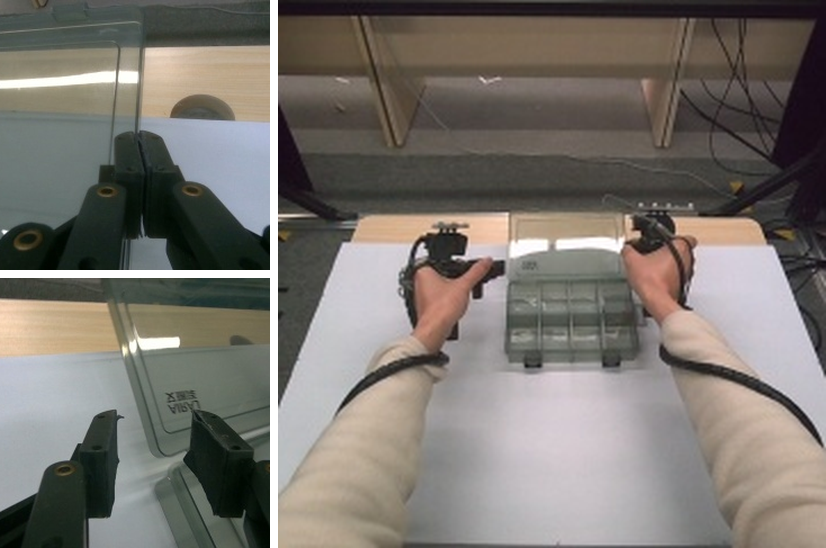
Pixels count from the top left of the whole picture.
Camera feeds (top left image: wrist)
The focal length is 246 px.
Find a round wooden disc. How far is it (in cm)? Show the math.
Location: (202, 108)
Edges: (173, 107), (230, 107)
Apparent size = 230 - 173 = 57 px
True size ≈ 4.4 cm
Depth = focal length · true size / apparent size = 246 · 4.4 / 57 = 19.0 cm
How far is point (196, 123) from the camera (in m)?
0.168
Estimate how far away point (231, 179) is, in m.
0.146
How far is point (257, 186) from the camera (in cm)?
14.1
